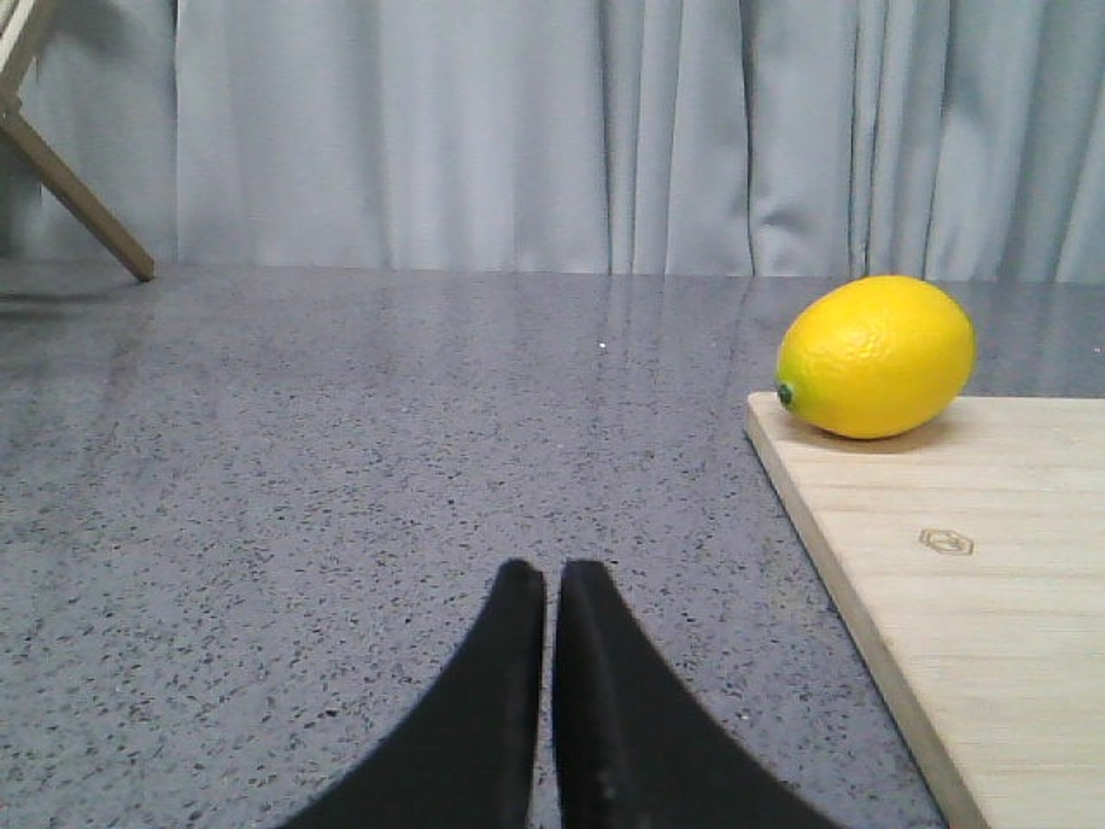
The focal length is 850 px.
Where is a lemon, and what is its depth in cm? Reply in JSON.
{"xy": [872, 356], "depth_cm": 33.6}
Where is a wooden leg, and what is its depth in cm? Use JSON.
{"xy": [69, 192], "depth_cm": 57.1}
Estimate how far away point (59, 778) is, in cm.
21.2
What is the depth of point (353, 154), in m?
0.701
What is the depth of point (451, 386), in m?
0.470
